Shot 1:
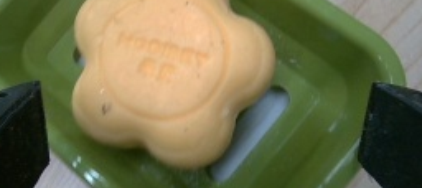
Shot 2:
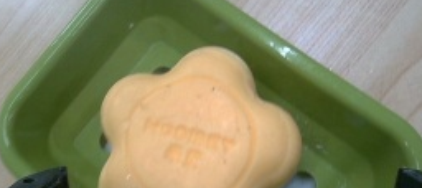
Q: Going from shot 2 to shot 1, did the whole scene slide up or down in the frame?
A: up
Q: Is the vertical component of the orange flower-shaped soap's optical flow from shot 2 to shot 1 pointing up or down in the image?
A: up
